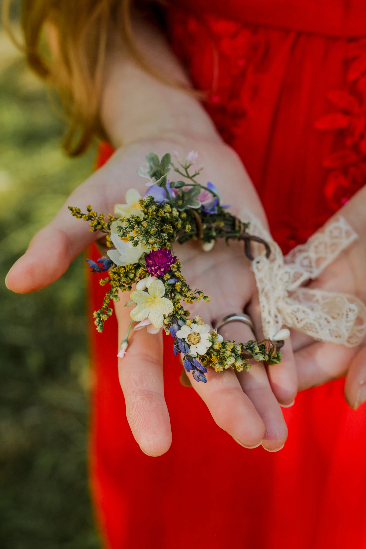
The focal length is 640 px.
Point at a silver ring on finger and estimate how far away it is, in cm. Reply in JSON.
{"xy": [236, 319], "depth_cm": 32.6}
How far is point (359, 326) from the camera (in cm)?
33.7
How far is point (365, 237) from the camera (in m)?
0.365
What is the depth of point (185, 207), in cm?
31.7
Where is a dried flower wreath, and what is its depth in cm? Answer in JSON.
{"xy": [163, 268], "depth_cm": 29.4}
